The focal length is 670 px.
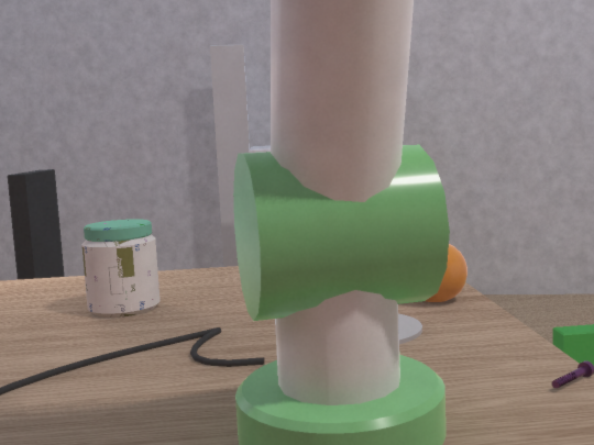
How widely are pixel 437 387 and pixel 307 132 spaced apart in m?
0.172

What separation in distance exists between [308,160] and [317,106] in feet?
0.099

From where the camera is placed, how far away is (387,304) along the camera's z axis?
38.6 cm

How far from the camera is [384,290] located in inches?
14.87

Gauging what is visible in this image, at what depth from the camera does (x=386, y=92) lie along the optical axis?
13.46 inches

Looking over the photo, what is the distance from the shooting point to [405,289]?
15.01 inches

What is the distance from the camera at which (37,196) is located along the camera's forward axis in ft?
8.801

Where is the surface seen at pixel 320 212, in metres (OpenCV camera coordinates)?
(0.013, -0.005, 0.354)

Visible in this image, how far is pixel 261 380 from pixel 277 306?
8.0cm

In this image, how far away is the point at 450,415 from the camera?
0.438 m

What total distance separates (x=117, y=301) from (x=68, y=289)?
7.54 inches

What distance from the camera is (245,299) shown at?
41.3cm

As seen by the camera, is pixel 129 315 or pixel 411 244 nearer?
pixel 411 244

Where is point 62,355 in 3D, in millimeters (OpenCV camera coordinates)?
(-210, 119, 613)

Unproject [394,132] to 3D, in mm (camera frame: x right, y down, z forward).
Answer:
(52, -48, 356)

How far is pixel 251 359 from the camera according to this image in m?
0.556

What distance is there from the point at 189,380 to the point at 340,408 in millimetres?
190

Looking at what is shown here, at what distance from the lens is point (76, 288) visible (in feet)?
2.919

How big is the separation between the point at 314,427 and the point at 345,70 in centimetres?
18.7
